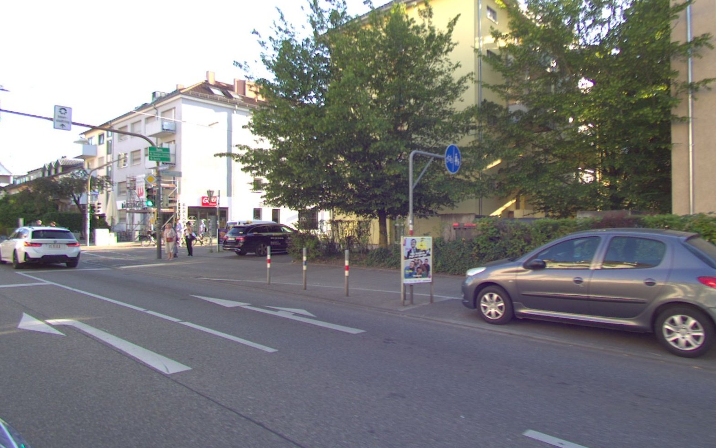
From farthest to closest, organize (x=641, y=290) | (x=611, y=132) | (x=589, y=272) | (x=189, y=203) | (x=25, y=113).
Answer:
(x=189, y=203) → (x=25, y=113) → (x=611, y=132) → (x=589, y=272) → (x=641, y=290)

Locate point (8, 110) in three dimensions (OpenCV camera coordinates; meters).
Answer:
(-12.70, -4.02, 17.01)

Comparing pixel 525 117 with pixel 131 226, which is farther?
pixel 131 226

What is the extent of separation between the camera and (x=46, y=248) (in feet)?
50.4

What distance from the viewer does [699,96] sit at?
1429 centimetres

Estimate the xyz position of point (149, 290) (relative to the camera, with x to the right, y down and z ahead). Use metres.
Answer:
(-4.69, 1.43, 10.53)

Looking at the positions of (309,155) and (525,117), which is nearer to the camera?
(309,155)

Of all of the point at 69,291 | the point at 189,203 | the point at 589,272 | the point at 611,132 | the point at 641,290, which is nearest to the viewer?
the point at 641,290

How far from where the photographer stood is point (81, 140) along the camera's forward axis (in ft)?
177

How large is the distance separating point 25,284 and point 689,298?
13.5 m

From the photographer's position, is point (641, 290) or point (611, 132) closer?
point (641, 290)

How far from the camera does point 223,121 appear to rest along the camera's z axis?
42172 mm

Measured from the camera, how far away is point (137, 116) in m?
45.5

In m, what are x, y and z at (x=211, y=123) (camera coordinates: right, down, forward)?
(-13.06, -8.73, 41.30)

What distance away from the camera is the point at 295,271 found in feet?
46.7

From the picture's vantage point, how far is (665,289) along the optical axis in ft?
17.2

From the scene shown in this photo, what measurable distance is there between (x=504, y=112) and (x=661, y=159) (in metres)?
7.36

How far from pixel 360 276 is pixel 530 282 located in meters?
6.70

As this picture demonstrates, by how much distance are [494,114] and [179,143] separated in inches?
1111

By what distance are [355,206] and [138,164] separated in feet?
121

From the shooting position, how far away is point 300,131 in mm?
14132

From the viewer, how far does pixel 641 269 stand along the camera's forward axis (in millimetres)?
5440

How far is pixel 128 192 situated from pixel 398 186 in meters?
40.2
